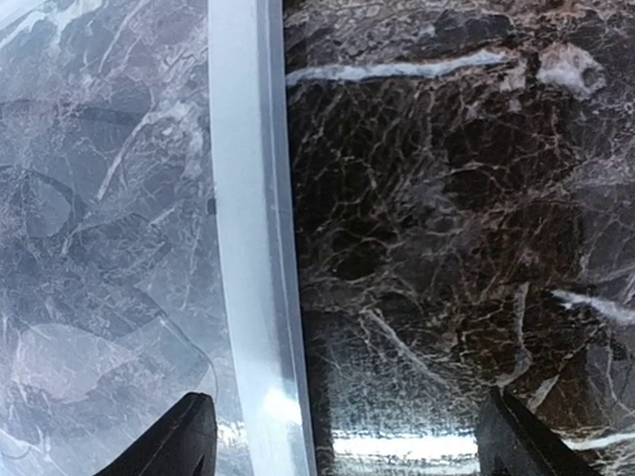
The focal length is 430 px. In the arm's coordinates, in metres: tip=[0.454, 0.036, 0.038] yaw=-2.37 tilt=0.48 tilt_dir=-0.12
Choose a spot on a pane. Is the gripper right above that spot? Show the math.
Pane: at (90, 316)
Where the gripper would land: (374, 375)
Error right in the image ≈ -0.121 m
Error up in the image ≈ -0.002 m
Image right, in the arm's axes = (cos(yaw), sin(yaw)) = (cos(-2.37), sin(-2.37)) = (-0.717, -0.697)
Image up, in the arm's axes = (-sin(yaw), cos(yaw)) = (0.697, -0.717)
Move = error right * image right + error up * image up = -0.121 * (-0.717, -0.697) + (-0.002) * (0.697, -0.717) = (0.085, 0.086) m
Target = tip + move = (0.454, 0.036) + (0.085, 0.086) = (0.539, 0.122) m
Distance to move = sqrt(0.085^2 + 0.086^2) = 0.121 m
Lined up (within 0.02 m)? 0.121 >= 0.02, so no
